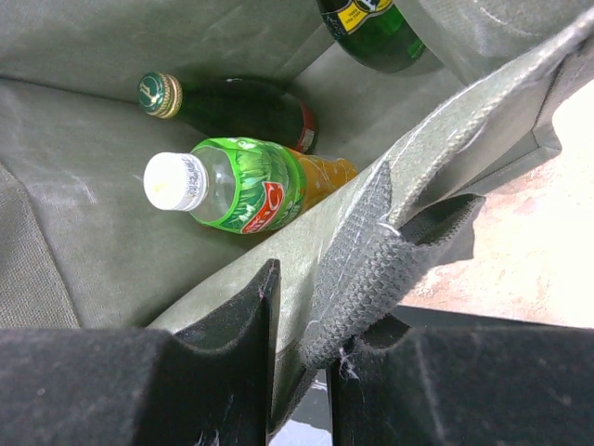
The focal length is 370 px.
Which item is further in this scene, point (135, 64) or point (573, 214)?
point (573, 214)

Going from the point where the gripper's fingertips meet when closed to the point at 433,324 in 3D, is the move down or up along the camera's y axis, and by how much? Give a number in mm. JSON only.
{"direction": "down", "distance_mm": 76}

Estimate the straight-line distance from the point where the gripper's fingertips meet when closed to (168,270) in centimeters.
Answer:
9.2

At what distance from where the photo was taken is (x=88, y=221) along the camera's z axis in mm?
182

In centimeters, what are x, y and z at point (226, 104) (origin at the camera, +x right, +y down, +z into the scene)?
(-5.8, -9.4, 27.7)

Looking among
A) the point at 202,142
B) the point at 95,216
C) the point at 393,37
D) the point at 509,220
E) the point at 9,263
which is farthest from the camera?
the point at 509,220

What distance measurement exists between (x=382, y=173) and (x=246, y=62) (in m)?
0.25

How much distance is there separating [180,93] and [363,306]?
0.686ft

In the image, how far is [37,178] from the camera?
17.5cm

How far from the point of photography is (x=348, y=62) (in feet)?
1.18

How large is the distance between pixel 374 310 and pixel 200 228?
172 mm

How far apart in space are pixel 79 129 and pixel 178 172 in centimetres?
7.9

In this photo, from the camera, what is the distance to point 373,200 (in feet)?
0.30

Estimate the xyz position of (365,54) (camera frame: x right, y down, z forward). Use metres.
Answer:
(0.048, -0.134, 0.280)

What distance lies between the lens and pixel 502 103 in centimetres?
7.9

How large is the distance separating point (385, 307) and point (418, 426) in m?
0.05

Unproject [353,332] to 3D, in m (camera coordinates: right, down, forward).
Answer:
(0.011, 0.022, 0.078)

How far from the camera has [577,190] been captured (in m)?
0.28

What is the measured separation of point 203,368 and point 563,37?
94 mm

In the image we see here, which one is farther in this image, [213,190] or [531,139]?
[531,139]

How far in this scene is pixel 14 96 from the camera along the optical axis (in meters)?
0.19

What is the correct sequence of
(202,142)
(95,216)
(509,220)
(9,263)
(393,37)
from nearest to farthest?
(9,263), (95,216), (202,142), (393,37), (509,220)

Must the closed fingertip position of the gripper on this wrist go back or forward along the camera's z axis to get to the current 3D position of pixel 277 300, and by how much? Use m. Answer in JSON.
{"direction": "back", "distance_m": 0.028}

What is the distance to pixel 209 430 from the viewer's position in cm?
5.1

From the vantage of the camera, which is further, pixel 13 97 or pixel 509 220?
pixel 509 220

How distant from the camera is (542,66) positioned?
0.08m

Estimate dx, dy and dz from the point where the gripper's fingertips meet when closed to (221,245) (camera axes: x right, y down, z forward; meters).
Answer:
(-0.052, -0.004, 0.088)
